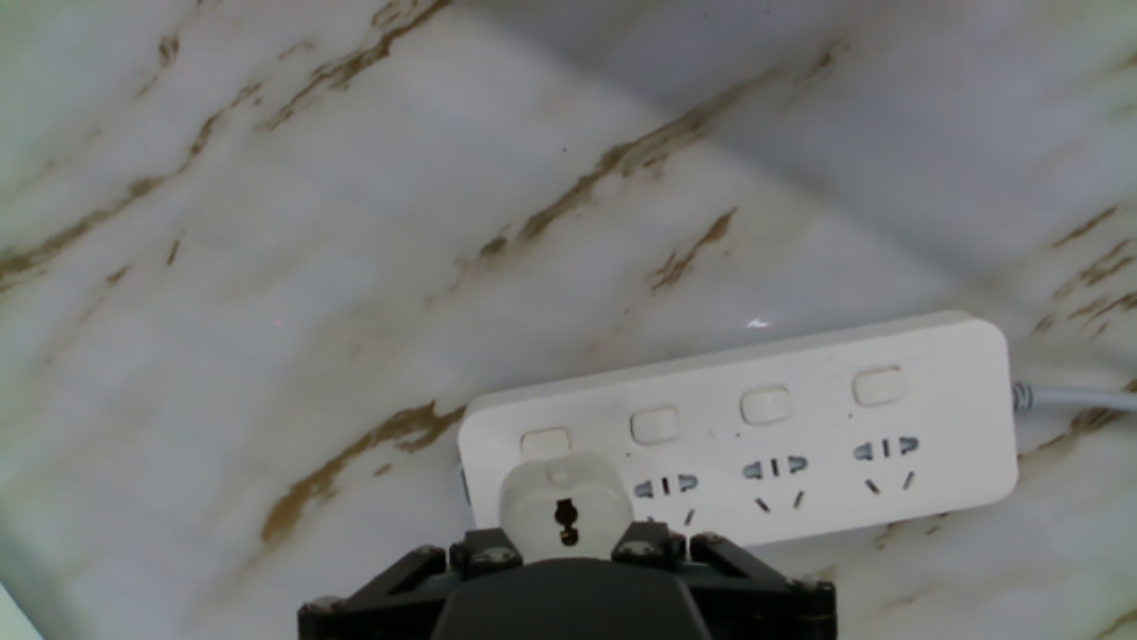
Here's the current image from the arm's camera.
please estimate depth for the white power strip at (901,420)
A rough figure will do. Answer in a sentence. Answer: In camera coordinates, the white power strip at (901,420) has a depth of 31 centimetres.
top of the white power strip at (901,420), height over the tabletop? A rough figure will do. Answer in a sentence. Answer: The top of the white power strip at (901,420) is 3 centimetres above the tabletop.
